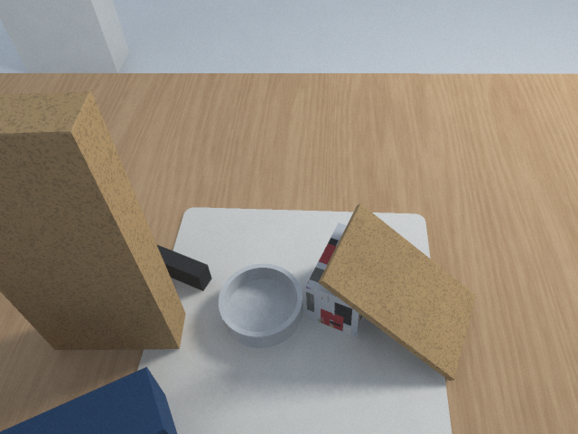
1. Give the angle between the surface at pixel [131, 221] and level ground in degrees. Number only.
90
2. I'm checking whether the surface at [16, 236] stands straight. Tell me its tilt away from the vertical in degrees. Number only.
0
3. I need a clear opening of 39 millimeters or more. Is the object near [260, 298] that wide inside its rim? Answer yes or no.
Yes
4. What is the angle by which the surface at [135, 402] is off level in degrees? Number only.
0
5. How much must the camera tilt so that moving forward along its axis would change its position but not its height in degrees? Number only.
49
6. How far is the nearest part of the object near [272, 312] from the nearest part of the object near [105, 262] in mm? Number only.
34
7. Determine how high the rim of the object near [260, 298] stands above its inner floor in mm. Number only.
19
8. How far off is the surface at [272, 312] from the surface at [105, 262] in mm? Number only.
169
